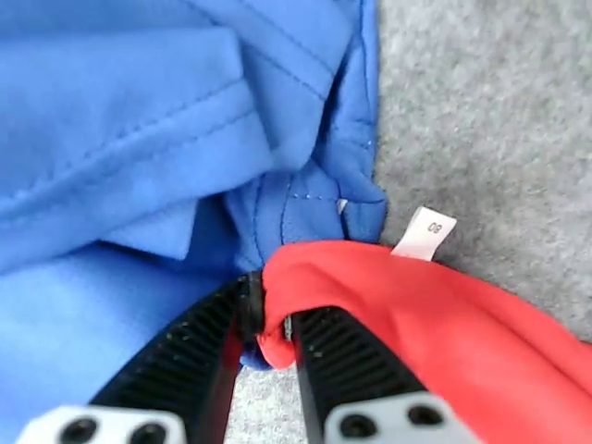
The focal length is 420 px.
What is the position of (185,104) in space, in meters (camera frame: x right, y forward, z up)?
(-0.018, 0.074, 0.020)

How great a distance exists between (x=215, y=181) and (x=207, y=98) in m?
0.016

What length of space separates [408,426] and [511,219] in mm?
89

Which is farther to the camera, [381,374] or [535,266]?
[535,266]

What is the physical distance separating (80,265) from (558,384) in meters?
0.136

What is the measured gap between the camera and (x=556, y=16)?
110 mm

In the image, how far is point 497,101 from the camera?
4.71 inches

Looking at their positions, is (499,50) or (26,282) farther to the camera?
(499,50)

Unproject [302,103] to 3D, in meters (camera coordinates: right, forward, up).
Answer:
(0.004, 0.097, 0.026)

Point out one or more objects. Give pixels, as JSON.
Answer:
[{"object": "red shirt", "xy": [444, 324]}]

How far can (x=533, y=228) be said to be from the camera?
0.138m

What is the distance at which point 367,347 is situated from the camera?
3.78 inches

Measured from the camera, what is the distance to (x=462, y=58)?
114mm

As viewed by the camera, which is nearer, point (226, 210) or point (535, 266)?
point (226, 210)

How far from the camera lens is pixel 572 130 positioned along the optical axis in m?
0.124

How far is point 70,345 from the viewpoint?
0.083 meters

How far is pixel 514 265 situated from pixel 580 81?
0.196ft

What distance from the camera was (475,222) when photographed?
13.6cm
